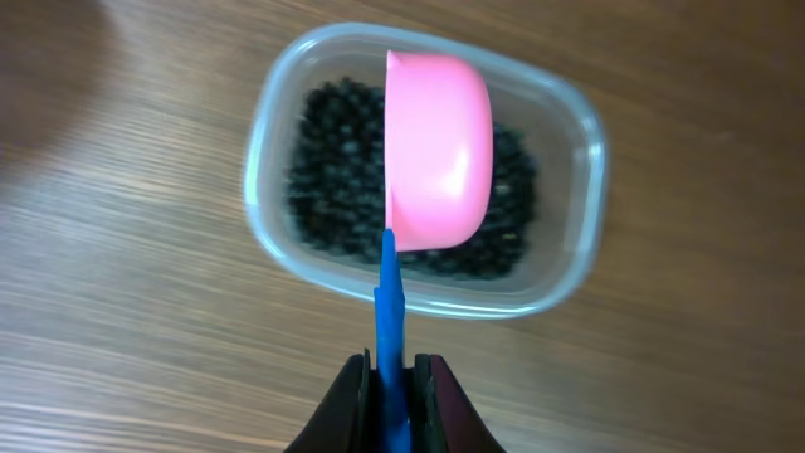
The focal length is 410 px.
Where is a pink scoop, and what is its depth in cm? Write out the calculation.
Pixel: (437, 98)
Opposite edges: (385, 151), (491, 151)
Apparent size = 491 - 385 = 106 px
Physical size ≈ 3.5 cm
Distance from the camera = focal length × physical size / apparent size = 410 × 3.5 / 106 = 13.5 cm
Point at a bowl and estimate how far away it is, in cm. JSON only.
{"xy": [340, 50], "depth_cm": 18.1}
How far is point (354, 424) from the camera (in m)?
0.06
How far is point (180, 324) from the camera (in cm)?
22.7
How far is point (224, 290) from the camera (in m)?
0.23
